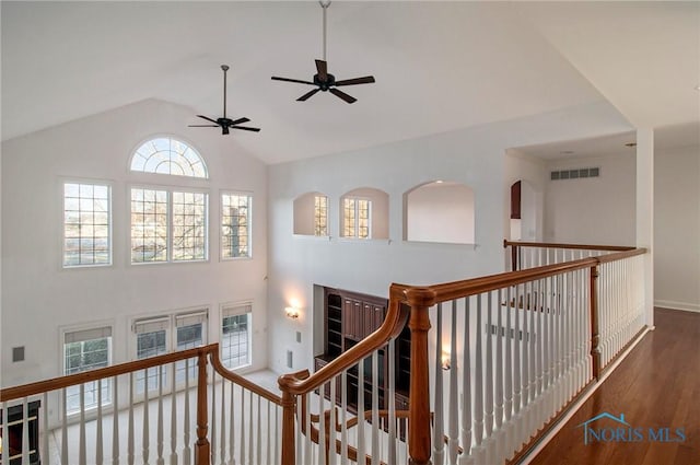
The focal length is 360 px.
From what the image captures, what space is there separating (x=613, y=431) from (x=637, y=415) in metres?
0.37

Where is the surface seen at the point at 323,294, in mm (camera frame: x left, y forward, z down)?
(661, 8844, 1539)

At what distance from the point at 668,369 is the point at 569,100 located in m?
3.49

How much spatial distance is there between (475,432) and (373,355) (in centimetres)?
61

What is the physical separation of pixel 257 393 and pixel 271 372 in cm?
717

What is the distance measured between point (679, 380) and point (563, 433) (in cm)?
165

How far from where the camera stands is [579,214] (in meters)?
6.79

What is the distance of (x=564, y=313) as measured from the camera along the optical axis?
2268 mm

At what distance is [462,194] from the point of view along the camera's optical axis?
9922mm

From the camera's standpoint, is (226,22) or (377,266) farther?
(377,266)

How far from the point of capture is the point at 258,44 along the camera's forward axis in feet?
16.3

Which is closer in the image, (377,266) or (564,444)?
(564,444)

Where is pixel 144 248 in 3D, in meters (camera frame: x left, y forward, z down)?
(4.57, 7.98, 0.37)

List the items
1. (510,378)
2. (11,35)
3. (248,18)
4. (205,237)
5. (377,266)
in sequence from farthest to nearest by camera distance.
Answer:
(205,237)
(377,266)
(248,18)
(11,35)
(510,378)

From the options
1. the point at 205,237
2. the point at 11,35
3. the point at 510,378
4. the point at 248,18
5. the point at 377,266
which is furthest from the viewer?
the point at 205,237

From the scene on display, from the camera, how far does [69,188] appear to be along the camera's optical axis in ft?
23.1

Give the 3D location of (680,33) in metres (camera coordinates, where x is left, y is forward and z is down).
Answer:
(-2.04, 2.21, -1.23)

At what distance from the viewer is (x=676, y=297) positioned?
20.1ft

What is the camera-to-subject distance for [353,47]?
4895mm

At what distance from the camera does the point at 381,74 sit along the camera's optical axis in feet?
17.5

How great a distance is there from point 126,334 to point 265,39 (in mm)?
6611

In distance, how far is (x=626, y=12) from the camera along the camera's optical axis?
205cm
